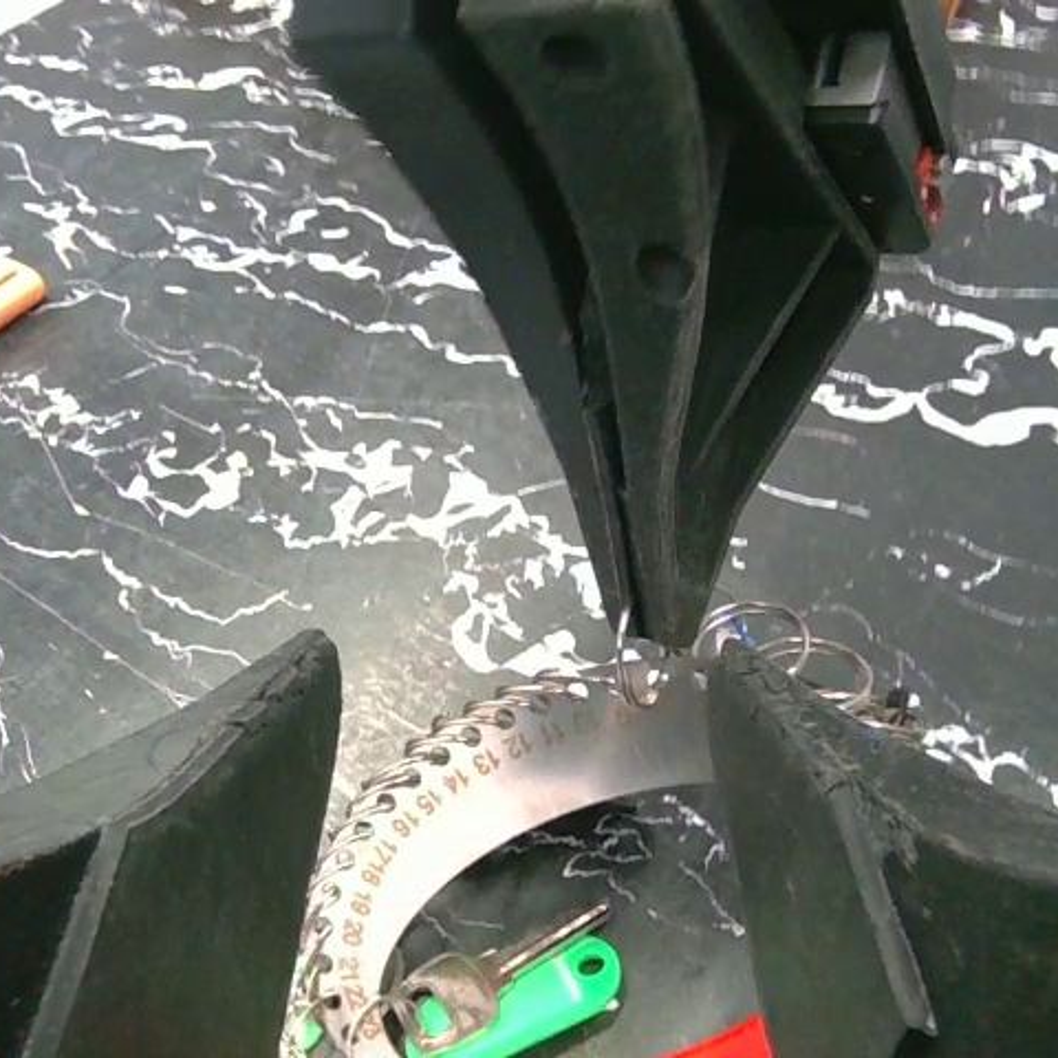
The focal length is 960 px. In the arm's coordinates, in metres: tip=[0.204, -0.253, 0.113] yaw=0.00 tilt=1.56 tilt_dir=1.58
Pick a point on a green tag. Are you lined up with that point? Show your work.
Green tag: at (563, 992)
Spot straight below the gripper: (542, 787)
Error right in the image: about 0.001 m
Error up in the image: about -0.028 m
Image right, in the arm's axes = (cos(yaw), sin(yaw)) = (cos(0.00), sin(0.00)) = (1.000, 0.000)
Image up, in the arm's axes = (-sin(yaw), cos(yaw)) = (0.000, 1.000)
Move = error right * image right + error up * image up = 0.001 * (1.000, 0.000) + (-0.028) * (0.000, 1.000) = (0.001, -0.028) m
New position = tip + move = (0.204, -0.253) + (0.001, -0.028) = (0.205, -0.281) m
Distance to move = sqrt(0.001^2 + (-0.028)^2) = 0.028 m
Lined up (within 0.02 m)? 0.028 >= 0.02, so no
